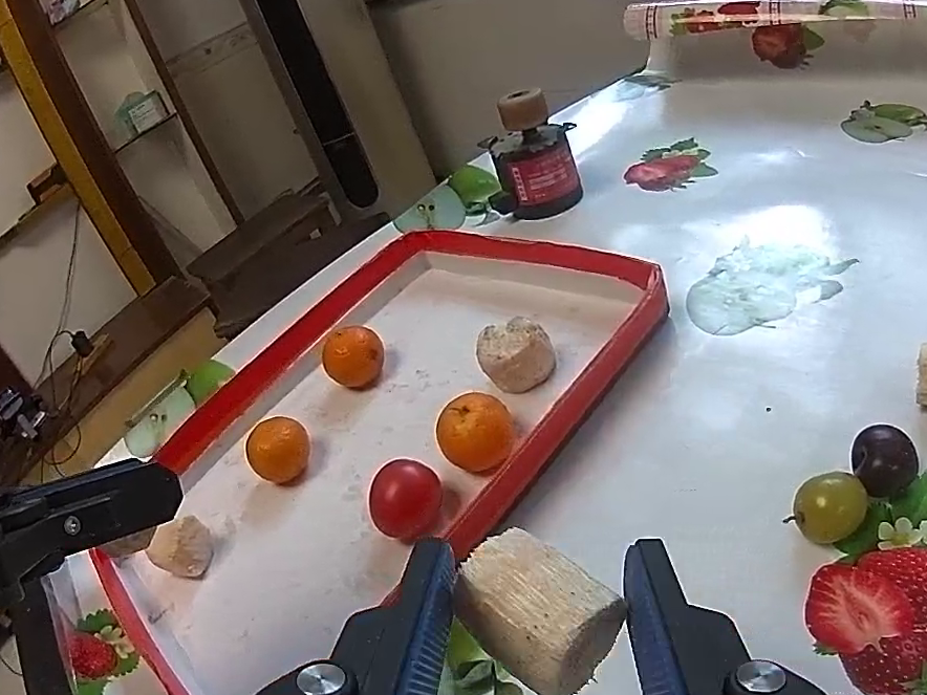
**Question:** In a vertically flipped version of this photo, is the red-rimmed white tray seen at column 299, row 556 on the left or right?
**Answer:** left

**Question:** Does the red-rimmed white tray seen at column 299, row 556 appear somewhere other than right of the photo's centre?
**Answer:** yes

